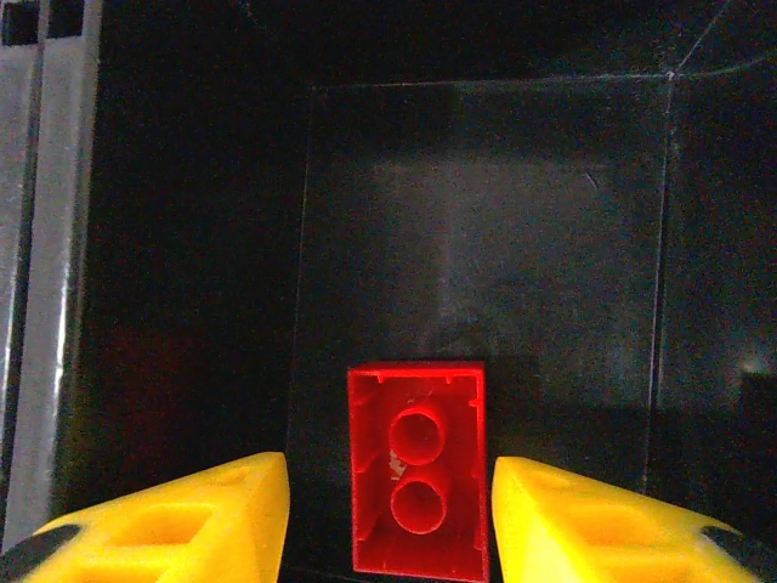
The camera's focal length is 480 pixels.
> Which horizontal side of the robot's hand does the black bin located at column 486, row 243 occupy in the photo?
right
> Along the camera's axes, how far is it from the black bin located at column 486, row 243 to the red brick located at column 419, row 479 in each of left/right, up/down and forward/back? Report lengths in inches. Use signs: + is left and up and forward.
0.8, -2.2, -0.8
